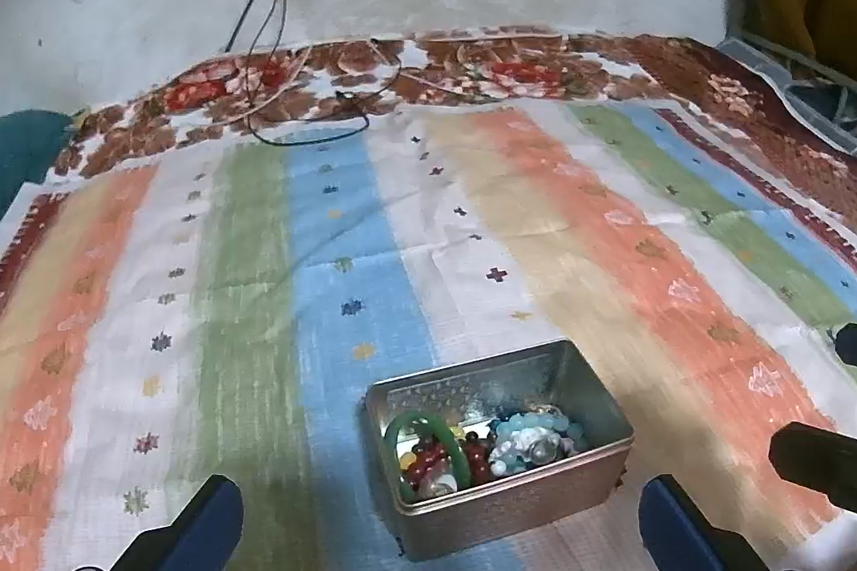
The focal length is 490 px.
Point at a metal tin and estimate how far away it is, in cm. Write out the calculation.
Pixel: (553, 370)
Opposite edges: (482, 358), (521, 530)
Size in pixels = √((521 − 482)² + (530 − 358)²) = 176 px
True size ≈ 11.4 cm
Distance from the camera = focal length × true size ÷ size in pixels = 490 × 11.4 ÷ 176 = 31.7 cm
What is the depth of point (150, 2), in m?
0.731
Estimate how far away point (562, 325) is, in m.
0.429
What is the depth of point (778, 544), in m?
0.261
